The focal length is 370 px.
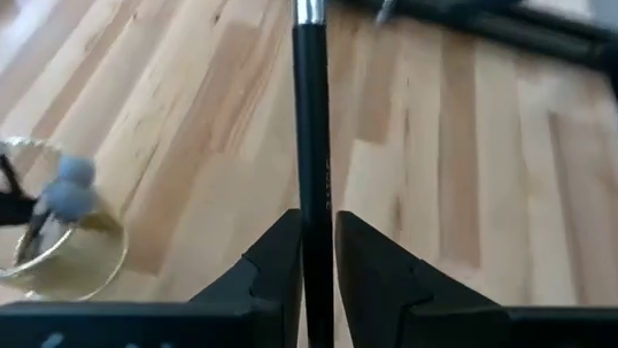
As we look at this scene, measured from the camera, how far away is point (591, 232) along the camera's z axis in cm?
37.2

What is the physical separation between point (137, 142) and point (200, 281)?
0.138 metres

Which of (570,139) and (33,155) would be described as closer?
(33,155)

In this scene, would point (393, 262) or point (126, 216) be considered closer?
point (393, 262)

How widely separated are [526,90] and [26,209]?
49.8 centimetres

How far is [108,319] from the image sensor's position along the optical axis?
1.32 inches

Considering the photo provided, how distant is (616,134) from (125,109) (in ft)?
1.757

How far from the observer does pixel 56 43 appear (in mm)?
357

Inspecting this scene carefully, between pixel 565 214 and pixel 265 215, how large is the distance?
29.6 cm

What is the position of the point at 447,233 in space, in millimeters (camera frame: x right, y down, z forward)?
(124, 54, 343)

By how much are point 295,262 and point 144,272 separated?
0.806 feet

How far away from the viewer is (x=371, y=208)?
340mm

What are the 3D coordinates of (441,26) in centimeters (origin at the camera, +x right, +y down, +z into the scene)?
(16.7, -18.6, 47.2)

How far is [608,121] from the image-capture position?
0.448 m

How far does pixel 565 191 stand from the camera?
38.9 cm

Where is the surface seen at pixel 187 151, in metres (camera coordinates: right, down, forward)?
(-0.110, -0.021, 0.332)

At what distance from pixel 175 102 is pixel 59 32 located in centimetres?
14.7

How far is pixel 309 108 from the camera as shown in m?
0.087

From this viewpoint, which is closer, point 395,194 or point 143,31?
point 395,194

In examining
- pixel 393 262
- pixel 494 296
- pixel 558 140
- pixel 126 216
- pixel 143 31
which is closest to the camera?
pixel 393 262

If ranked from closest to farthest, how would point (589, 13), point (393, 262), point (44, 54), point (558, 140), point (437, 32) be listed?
point (393, 262) < point (44, 54) < point (558, 140) < point (437, 32) < point (589, 13)

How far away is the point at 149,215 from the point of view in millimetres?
300

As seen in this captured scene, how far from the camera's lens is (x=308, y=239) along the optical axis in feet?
0.299
